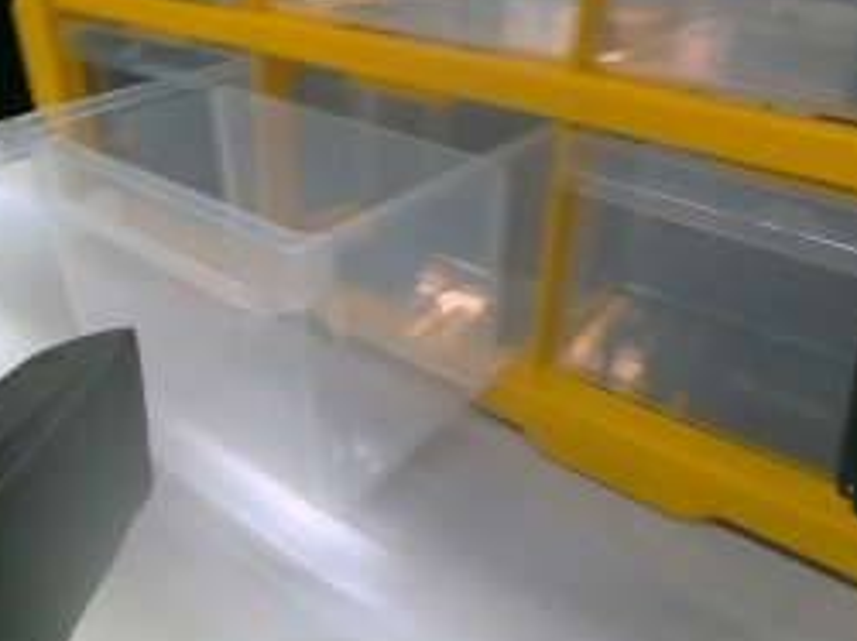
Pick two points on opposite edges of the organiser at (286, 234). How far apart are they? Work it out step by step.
Physical span ≈ 13.7 cm
Opposite edges: (54, 230), (515, 340)
Apparent span = √((515 - 54)² + (340 - 230)²) = 474 px
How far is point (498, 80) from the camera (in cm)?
20.4
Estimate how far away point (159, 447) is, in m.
0.240
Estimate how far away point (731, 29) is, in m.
0.172
